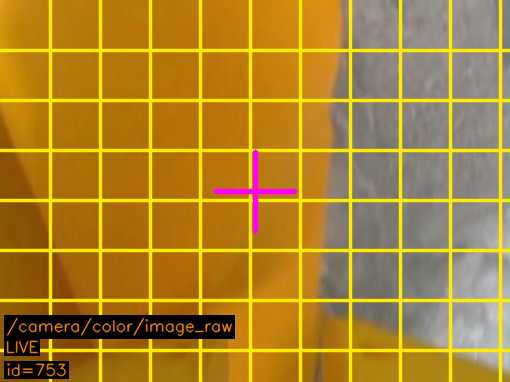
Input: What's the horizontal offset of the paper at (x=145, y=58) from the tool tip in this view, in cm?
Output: left by 1.6 cm
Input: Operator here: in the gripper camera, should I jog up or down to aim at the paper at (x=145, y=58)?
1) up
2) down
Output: 1)
